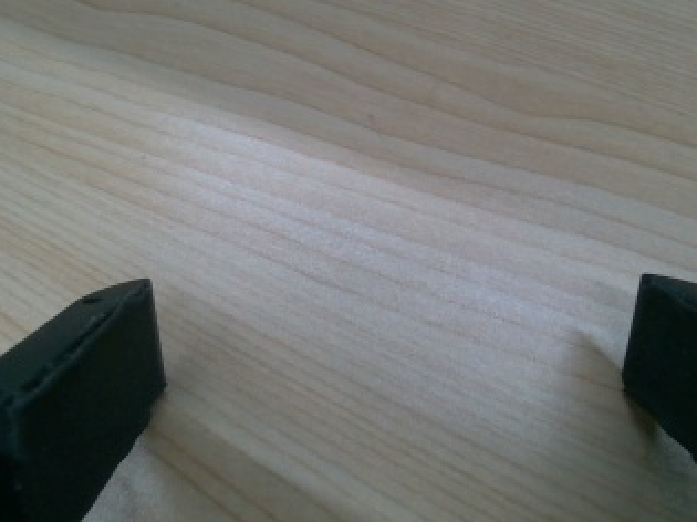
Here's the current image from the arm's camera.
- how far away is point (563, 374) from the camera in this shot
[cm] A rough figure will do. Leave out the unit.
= 10
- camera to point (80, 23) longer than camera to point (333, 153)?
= Yes
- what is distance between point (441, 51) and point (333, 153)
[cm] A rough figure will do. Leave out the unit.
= 5
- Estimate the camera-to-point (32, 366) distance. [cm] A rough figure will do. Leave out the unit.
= 6
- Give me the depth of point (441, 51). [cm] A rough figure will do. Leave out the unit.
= 14
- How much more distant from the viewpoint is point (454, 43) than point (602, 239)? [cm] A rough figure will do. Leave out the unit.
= 3
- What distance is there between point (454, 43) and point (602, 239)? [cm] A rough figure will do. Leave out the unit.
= 7
